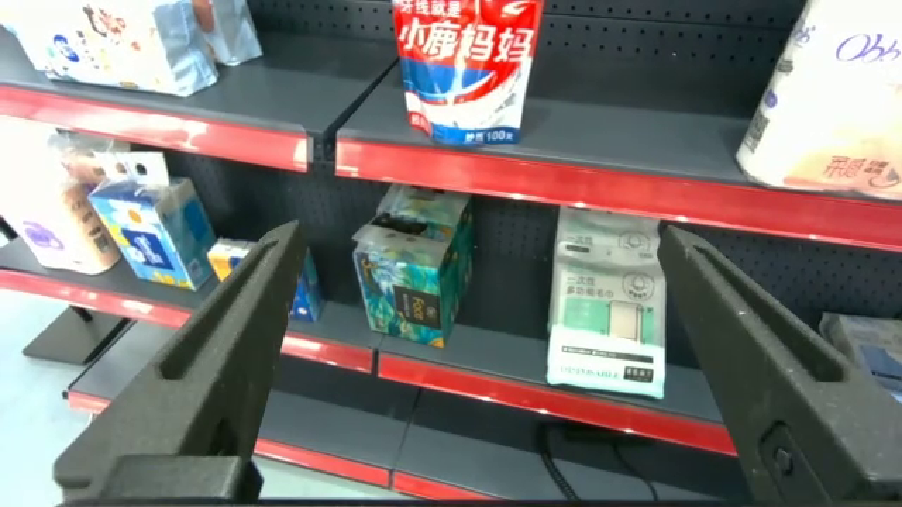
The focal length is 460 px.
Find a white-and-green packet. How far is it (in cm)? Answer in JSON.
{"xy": [606, 304], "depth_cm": 69.8}
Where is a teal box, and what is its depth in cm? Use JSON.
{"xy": [410, 268], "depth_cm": 63.0}
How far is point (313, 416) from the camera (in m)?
0.973
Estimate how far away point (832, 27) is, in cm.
33.9
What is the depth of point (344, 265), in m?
0.839
